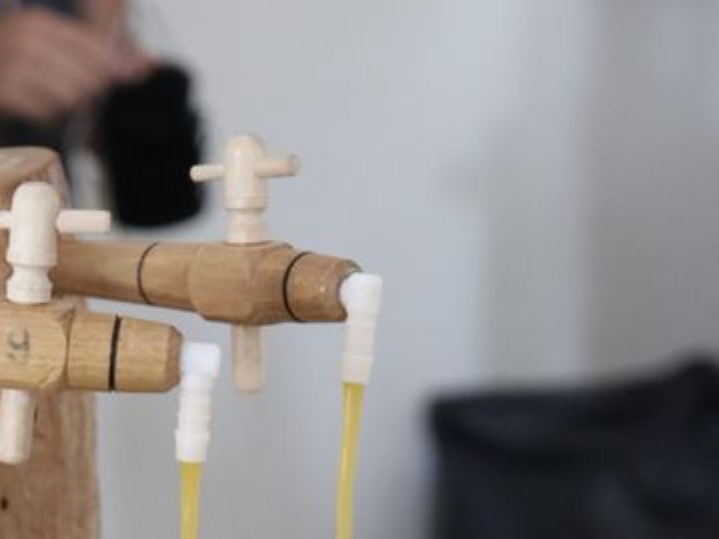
The depth of the white spigot handle at (29, 285) is 1.34 m.
